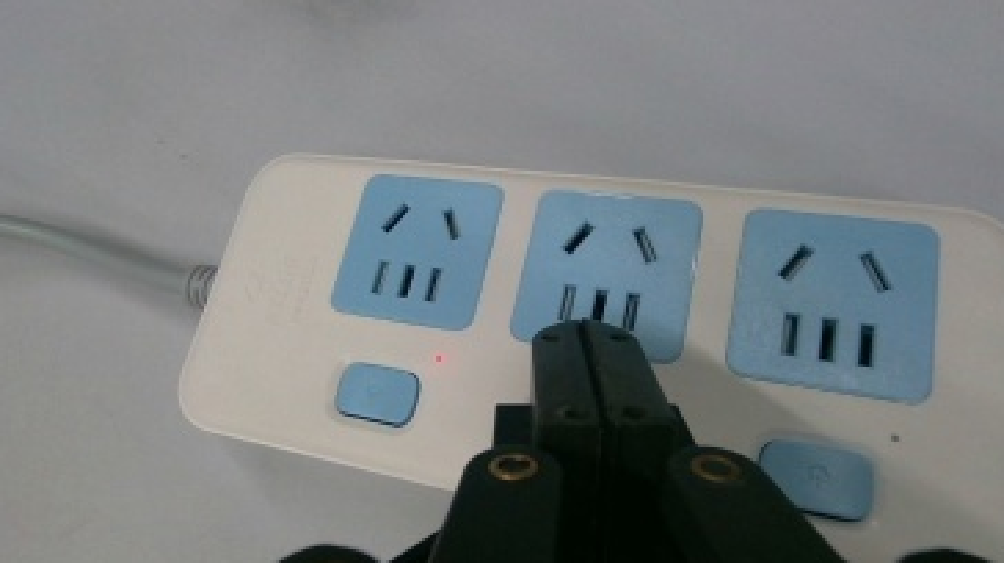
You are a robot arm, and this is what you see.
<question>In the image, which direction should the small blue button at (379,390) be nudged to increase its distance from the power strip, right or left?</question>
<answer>Left</answer>
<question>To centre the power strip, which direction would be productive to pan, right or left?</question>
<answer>Right</answer>
